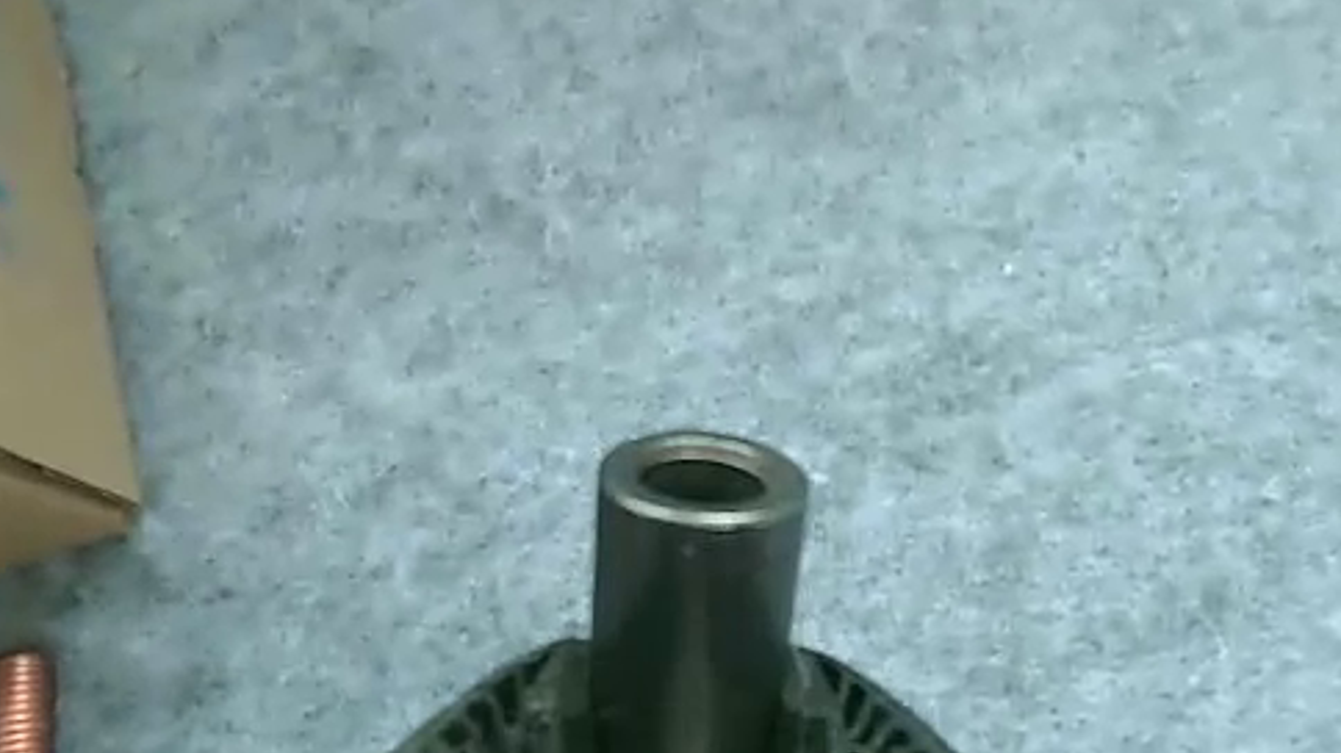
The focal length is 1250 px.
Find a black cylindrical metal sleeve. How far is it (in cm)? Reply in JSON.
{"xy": [699, 510], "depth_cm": 10.5}
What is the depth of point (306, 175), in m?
0.22
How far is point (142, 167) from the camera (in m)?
0.22
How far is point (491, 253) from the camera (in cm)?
20.9
